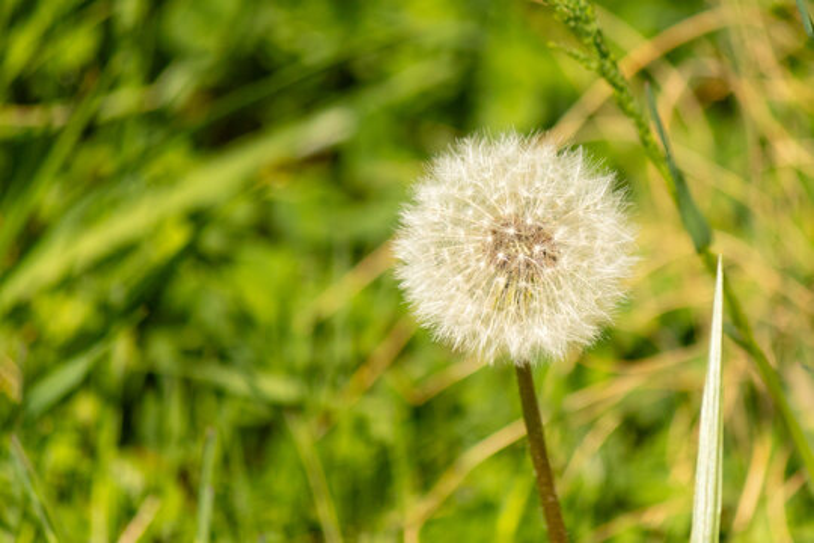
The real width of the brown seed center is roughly 14 millimetres.
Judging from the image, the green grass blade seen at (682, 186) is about 33 millimetres long.
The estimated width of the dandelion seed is 46 millimetres.
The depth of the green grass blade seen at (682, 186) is 239 millimetres.
